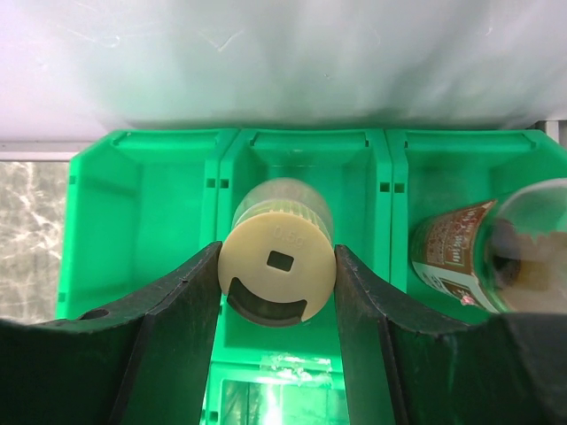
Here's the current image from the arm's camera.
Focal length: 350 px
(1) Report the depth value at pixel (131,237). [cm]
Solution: around 32.9 cm
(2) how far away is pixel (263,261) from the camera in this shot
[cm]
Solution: around 13.3 cm
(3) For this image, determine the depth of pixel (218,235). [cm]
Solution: around 24.7 cm
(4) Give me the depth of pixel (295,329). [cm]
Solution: around 28.8 cm
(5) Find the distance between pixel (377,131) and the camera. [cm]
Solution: around 28.0 cm
